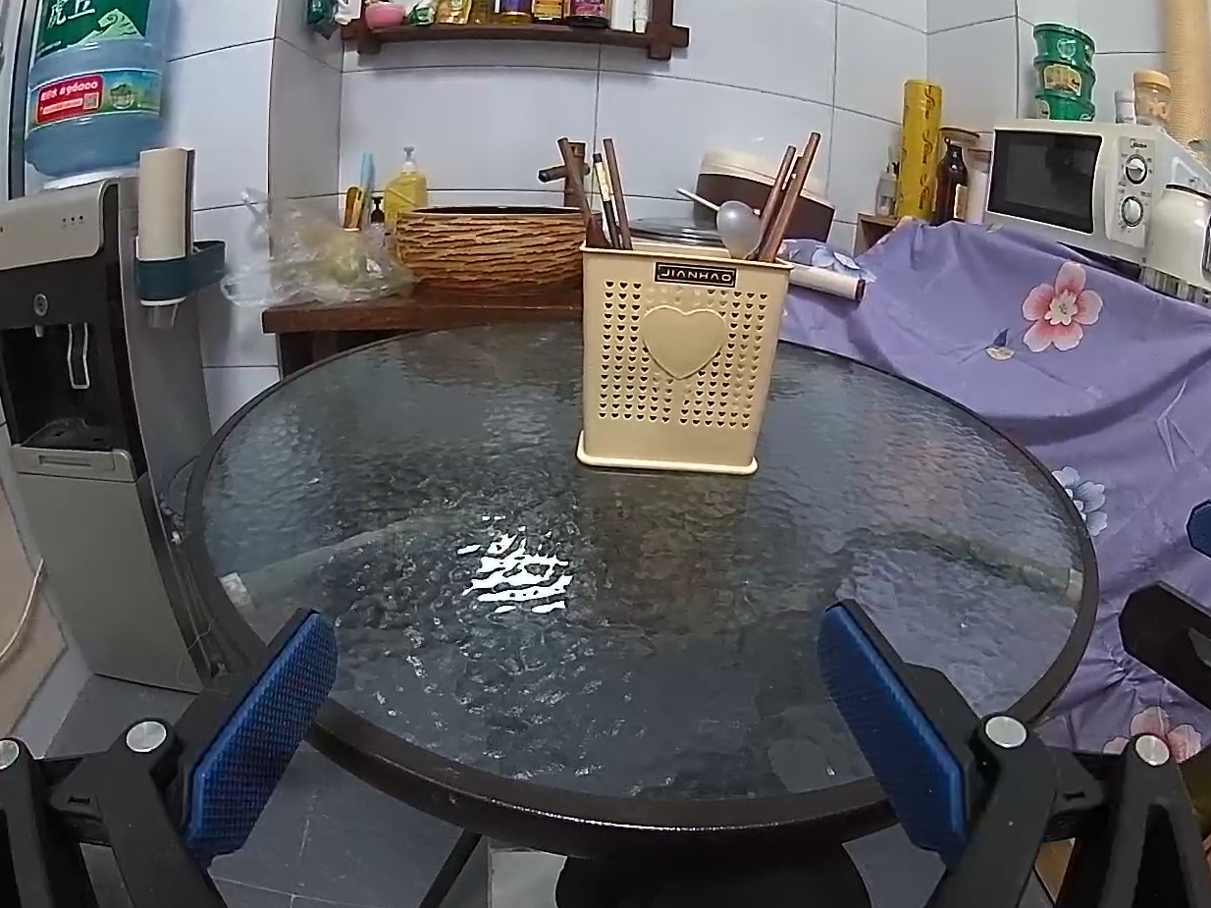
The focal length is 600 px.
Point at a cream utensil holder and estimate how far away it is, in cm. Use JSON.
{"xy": [684, 370], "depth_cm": 40.6}
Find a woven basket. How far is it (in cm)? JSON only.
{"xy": [493, 247], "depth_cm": 93.4}
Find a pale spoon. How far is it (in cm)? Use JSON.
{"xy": [740, 228], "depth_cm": 39.9}
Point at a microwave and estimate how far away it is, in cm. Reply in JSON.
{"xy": [1067, 184], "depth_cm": 75.9}
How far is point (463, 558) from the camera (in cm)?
33.0
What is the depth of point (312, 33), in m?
0.906
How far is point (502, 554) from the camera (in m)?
0.336
